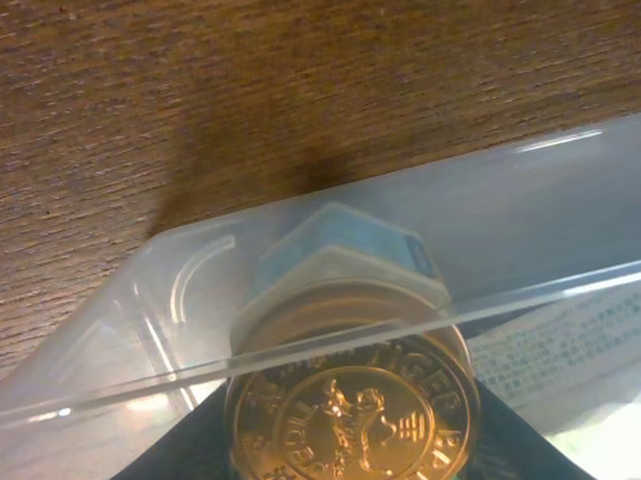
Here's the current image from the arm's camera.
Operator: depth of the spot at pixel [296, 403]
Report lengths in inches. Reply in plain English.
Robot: Along the camera's viewing axis, the spot at pixel [296, 403] is 3 inches out.
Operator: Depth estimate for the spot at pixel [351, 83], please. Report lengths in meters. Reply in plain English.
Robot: From the viewpoint of this photo, the spot at pixel [351, 83] is 0.10 meters away.
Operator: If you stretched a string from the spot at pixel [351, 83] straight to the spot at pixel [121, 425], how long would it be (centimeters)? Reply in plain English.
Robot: In the real scene, the spot at pixel [351, 83] and the spot at pixel [121, 425] are separated by 12 centimeters, point to point.
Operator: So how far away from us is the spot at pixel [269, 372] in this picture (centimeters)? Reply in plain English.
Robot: Looking through the camera, the spot at pixel [269, 372] is about 8 centimeters away.
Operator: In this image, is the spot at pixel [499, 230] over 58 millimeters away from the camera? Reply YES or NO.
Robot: YES
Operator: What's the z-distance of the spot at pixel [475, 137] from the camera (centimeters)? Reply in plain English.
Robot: The spot at pixel [475, 137] has a depth from the camera of 11 centimeters.
